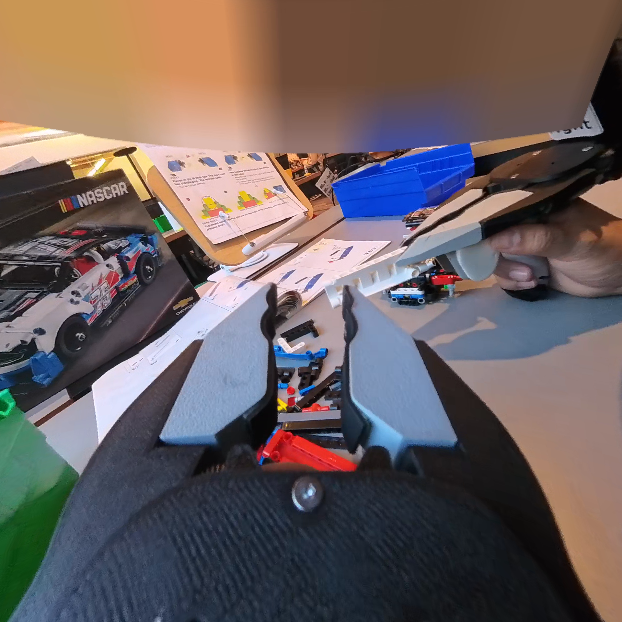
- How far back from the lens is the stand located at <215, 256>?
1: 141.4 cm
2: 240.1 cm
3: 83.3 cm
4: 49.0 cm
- 4
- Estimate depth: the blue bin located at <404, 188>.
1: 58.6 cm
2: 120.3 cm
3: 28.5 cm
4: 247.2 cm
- 1
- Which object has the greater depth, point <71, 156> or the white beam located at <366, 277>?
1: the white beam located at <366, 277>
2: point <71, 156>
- 2
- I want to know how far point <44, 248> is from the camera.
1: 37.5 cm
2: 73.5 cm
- 1
